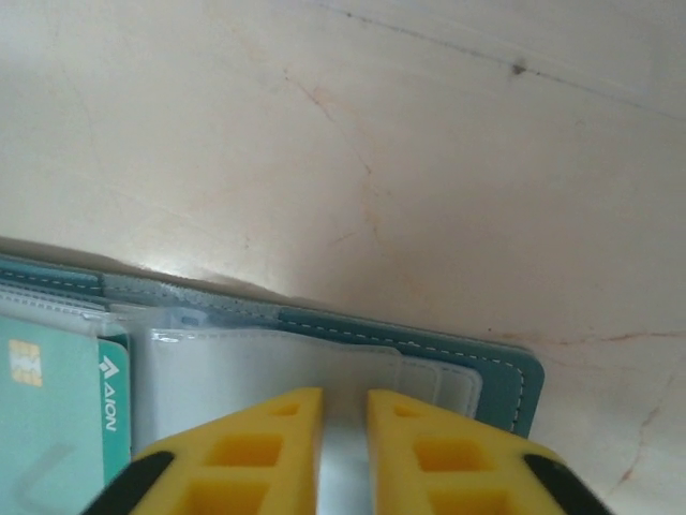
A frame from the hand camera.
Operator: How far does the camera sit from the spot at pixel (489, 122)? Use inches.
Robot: approximately 3.1 in
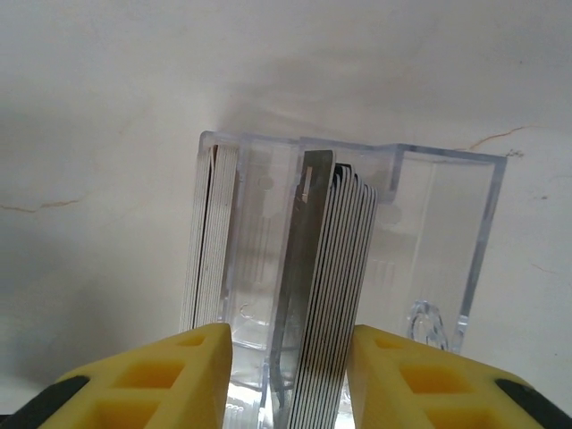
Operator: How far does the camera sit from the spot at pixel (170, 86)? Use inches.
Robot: approximately 7.2 in
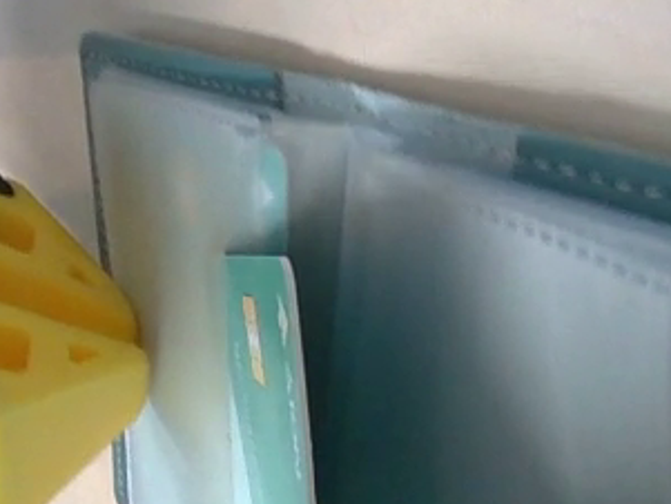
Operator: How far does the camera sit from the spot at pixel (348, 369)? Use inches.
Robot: approximately 4.7 in
